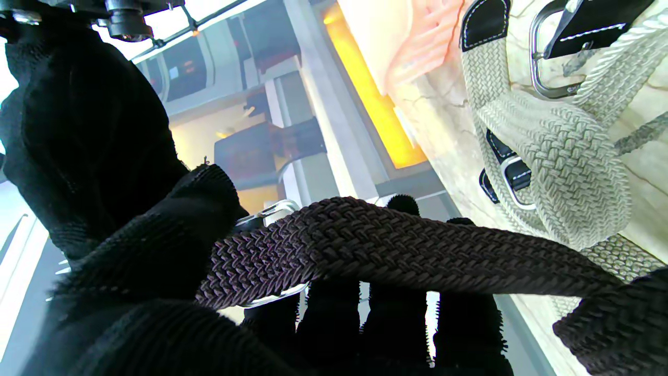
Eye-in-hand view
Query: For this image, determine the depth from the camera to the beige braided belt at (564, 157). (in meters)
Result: 0.131 meters
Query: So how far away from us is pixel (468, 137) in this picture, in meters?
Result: 0.343 meters
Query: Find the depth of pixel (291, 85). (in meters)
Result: 0.742 meters
